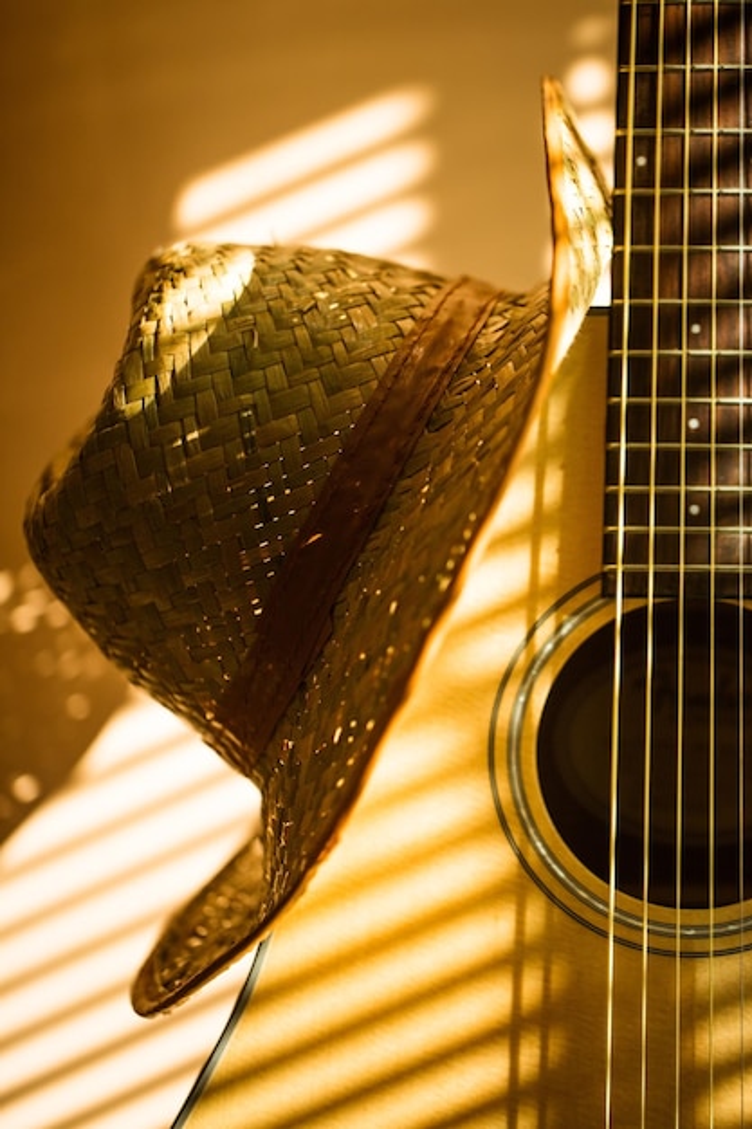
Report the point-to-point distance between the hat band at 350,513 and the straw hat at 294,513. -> about 2.1 centimetres
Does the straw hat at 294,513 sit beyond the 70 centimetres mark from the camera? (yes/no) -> no
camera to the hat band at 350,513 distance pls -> about 45.8 centimetres
